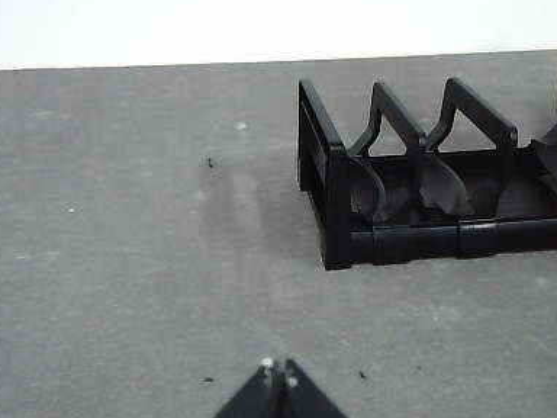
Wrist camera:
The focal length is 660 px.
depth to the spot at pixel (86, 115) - 62 cm.
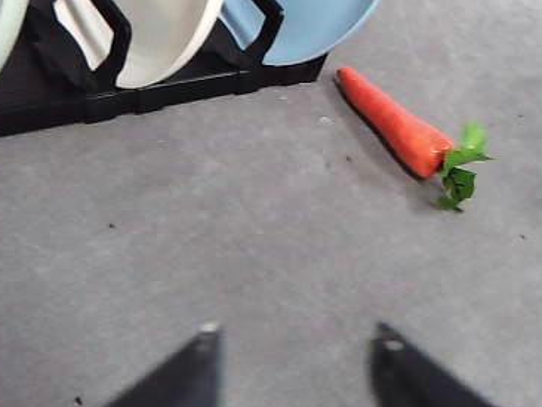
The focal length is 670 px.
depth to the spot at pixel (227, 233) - 47 cm.
